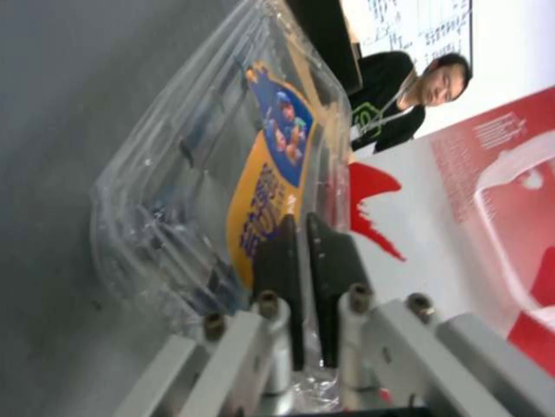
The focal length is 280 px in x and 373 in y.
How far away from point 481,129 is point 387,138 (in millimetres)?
1581

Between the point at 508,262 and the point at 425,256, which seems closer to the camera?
the point at 508,262

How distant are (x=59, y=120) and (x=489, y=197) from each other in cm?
31.5

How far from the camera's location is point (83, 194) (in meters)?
0.096

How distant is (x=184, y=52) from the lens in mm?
167

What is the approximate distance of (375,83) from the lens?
1607 mm

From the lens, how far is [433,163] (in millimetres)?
313

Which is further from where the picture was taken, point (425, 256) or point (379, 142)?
point (379, 142)

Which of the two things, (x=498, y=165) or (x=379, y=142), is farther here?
(x=379, y=142)

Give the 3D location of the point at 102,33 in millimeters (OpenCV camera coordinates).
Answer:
(-71, -56, 116)

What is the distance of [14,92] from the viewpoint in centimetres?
8.4

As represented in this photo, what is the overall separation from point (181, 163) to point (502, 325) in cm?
25.5

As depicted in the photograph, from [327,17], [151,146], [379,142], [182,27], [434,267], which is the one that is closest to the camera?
[151,146]

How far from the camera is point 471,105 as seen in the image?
2.499 metres

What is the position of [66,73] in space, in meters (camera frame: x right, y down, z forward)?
(-0.073, -0.037, 0.099)

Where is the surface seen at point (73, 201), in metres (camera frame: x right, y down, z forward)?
(-0.066, -0.003, 0.093)

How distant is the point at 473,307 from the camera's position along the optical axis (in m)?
0.233

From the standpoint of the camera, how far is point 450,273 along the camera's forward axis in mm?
252

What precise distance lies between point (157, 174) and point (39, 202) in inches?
1.63

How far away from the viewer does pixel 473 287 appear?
0.780 feet

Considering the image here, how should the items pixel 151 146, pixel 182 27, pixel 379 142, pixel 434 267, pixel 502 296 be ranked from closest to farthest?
pixel 151 146
pixel 182 27
pixel 502 296
pixel 434 267
pixel 379 142

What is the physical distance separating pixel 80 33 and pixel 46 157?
0.140ft
